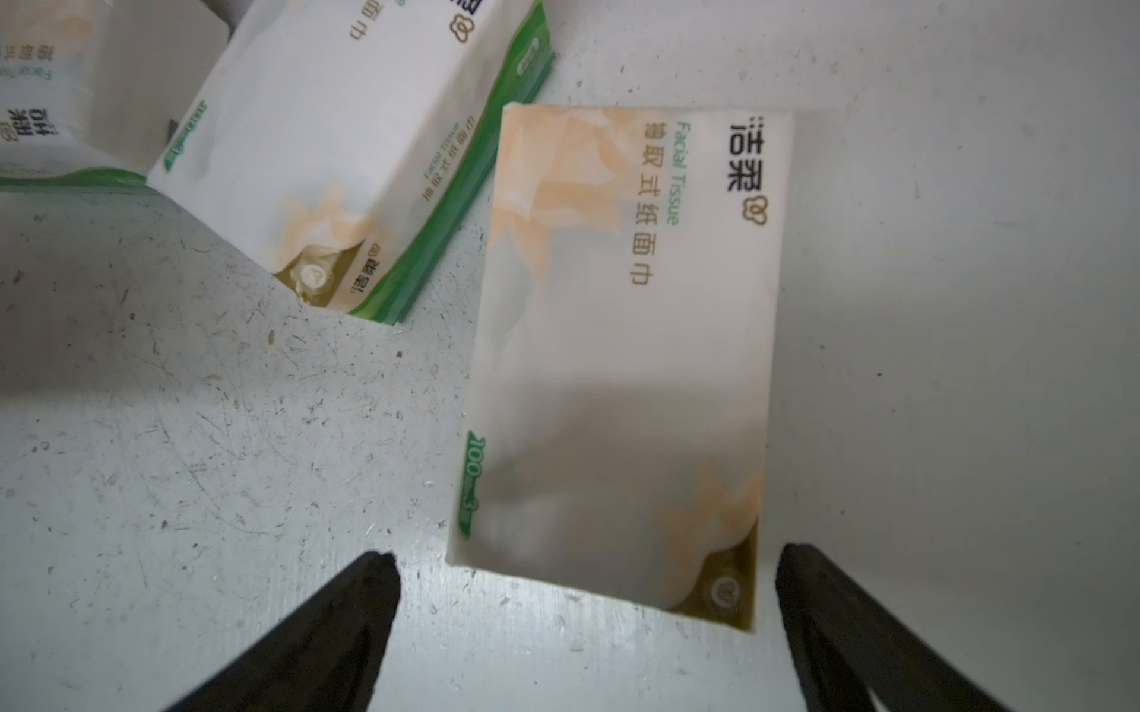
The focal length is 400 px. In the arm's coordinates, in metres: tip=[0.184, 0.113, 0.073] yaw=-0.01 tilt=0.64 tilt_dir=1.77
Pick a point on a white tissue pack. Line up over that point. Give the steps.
White tissue pack: at (330, 156)
Going straight down, the gripper lands at: (589, 555)
Error right in the image ≈ -0.091 m
Error up in the image ≈ 0.118 m
Image right, in the arm's axes = (cos(yaw), sin(yaw)) = (cos(-0.01), sin(-0.01)) = (1.000, -0.010)
Image up, in the arm's axes = (-sin(yaw), cos(yaw)) = (0.010, 1.000)
Move = error right × image right + error up × image up = -0.091 × (1.000, -0.010) + 0.118 × (0.010, 1.000) = (-0.090, 0.119) m
Goal = tip + move = (0.184, 0.113) + (-0.090, 0.119) = (0.094, 0.232) m
Length of the move = √((-0.090)² + 0.119²) = 0.149 m
Lined up already (within 0.02 m)? 0.149 ≥ 0.02, so no
